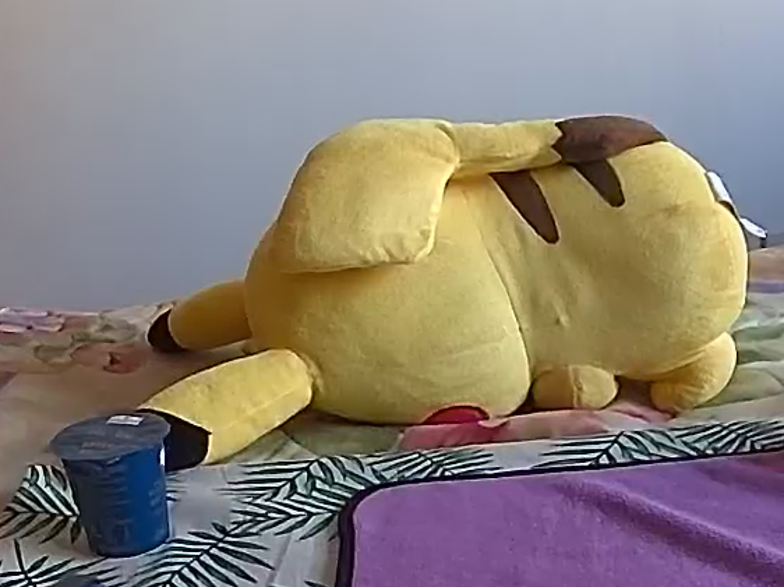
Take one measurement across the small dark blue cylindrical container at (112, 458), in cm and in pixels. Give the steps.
Actual size ≈ 7.9 cm
Opposite edges: (105, 415), (139, 553)
Size in pixels = √((139 − 105)² + (553 − 415)²) = 142 px
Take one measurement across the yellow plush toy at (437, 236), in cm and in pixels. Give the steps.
Actual size ≈ 20.8 cm
Opposite edges: (425, 121), (456, 406)
Size in pixels = √((456 − 425)² + (406 − 121)²) = 287 px
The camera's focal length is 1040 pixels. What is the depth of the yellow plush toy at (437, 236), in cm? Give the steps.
Depth = focal length × actual size / size in pixels = 1040 × 20.8 / 287 = 75.4 cm
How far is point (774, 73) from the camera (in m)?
1.668
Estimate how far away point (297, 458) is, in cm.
68.1
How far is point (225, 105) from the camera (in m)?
1.665
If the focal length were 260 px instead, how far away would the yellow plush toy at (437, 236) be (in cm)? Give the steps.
Depth = focal length × actual size / size in pixels = 260 × 20.8 / 287 = 18.8 cm
